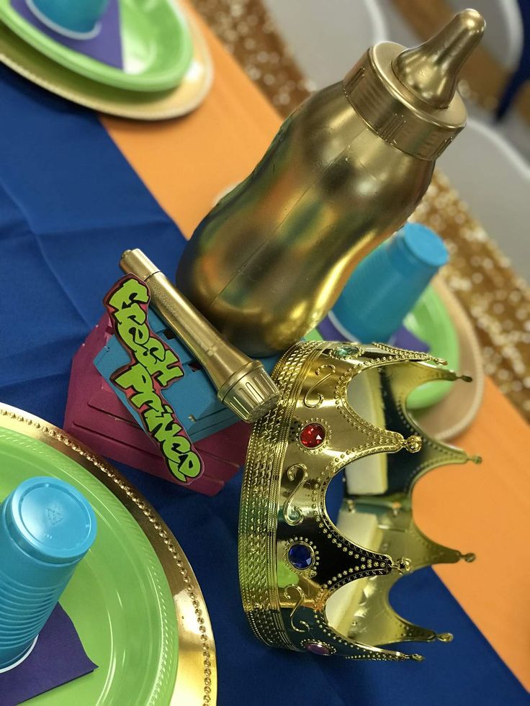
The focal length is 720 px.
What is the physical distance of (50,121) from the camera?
0.73 metres

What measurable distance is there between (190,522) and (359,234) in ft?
0.83

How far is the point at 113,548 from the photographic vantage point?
459 millimetres

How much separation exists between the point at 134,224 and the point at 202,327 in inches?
10.7

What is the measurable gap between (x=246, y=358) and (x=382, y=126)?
0.54ft

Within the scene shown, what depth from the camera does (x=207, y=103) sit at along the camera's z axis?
2.89 ft

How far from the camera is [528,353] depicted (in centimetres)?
163

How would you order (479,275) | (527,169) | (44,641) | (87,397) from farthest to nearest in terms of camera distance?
1. (479,275)
2. (527,169)
3. (87,397)
4. (44,641)

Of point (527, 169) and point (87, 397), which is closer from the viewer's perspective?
point (87, 397)

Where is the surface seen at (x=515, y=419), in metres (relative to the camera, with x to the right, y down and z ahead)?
(0.28, 0.08, 0.81)

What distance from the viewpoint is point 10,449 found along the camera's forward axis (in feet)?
1.50

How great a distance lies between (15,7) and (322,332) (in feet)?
1.50

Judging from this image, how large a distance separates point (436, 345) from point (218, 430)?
1.21 feet

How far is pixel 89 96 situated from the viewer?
756 mm

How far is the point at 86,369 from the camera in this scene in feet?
1.76

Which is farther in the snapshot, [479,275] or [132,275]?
[479,275]

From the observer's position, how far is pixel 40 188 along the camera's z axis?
686 millimetres

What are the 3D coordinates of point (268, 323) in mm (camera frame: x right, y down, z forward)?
(3, -21, 500)

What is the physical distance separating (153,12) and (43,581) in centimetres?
76

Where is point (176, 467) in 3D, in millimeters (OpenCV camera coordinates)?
(-60, 77, 482)

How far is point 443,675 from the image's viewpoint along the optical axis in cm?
58

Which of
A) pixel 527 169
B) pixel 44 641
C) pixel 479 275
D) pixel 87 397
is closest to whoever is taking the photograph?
pixel 44 641

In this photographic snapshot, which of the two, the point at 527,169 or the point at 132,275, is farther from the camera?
the point at 527,169
